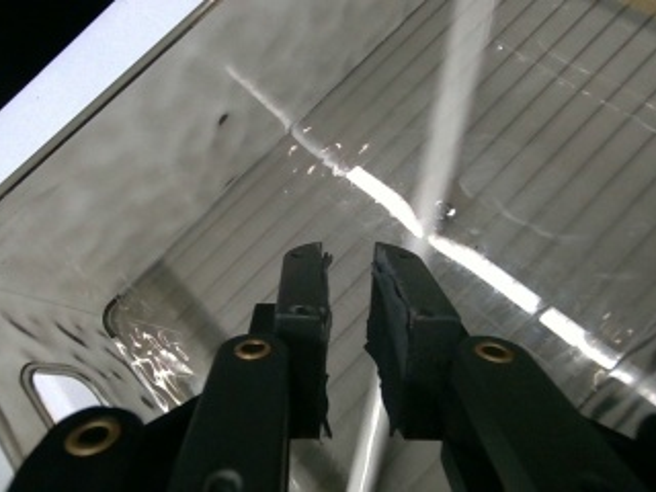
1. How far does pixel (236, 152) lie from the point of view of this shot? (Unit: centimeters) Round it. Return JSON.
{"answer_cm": 18}
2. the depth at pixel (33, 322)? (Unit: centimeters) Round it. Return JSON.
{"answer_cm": 14}
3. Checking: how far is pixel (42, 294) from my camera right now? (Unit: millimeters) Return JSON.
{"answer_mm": 149}
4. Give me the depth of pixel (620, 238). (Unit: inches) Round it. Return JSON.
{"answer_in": 6}
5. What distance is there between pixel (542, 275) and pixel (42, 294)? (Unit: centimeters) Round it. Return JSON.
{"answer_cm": 17}
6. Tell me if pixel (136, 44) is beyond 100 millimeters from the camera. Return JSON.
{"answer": true}
